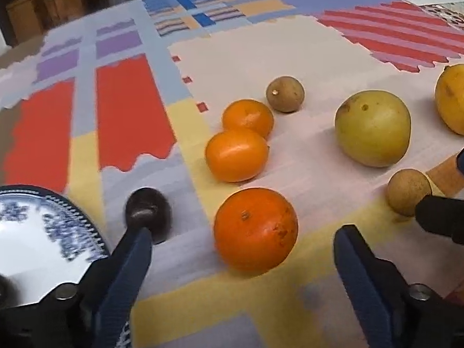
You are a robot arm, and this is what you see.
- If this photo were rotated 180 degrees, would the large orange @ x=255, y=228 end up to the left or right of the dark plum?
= left
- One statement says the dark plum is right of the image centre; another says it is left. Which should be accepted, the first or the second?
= the second
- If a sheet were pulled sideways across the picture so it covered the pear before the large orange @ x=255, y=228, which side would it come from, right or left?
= right
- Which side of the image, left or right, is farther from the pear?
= left
